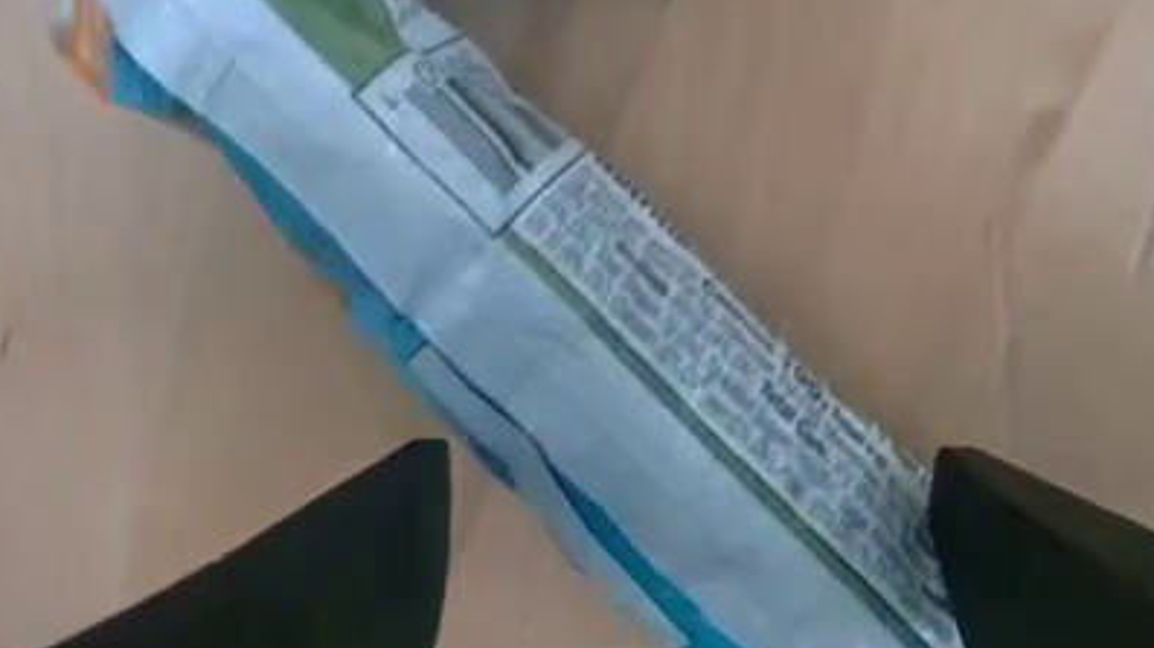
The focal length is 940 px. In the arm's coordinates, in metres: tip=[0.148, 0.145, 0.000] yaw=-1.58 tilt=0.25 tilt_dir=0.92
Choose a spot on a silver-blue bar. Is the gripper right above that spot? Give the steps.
Silver-blue bar: at (521, 306)
Going straight down, the gripper lands at: (696, 482)
Offset right in the image ≈ -0.017 m
Offset up in the image ≈ 0.022 m
Image right, in the arm's axes = (cos(yaw), sin(yaw)) = (cos(-1.58), sin(-1.58)) = (-0.009, -1.000)
Image up, in the arm's axes = (-sin(yaw), cos(yaw)) = (1.000, -0.009)
Move = offset right × image right + offset up × image up = -0.017 × (-0.009, -1.000) + 0.022 × (1.000, -0.009) = (0.022, 0.017) m
Target = tip + move = (0.148, 0.145) + (0.022, 0.017) = (0.170, 0.162) m
Length of the move = √(0.022² + 0.017²) = 0.028 m
Lined up (within 0.02 m)? 0.028 ≥ 0.02, so no
